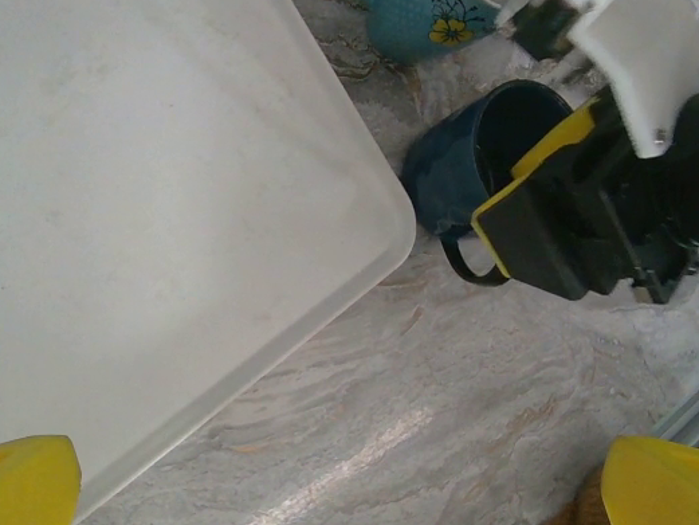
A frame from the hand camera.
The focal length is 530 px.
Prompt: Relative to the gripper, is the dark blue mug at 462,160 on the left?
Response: no

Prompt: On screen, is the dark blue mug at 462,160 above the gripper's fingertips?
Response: yes

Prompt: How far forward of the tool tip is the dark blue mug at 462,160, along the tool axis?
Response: 8.9 inches

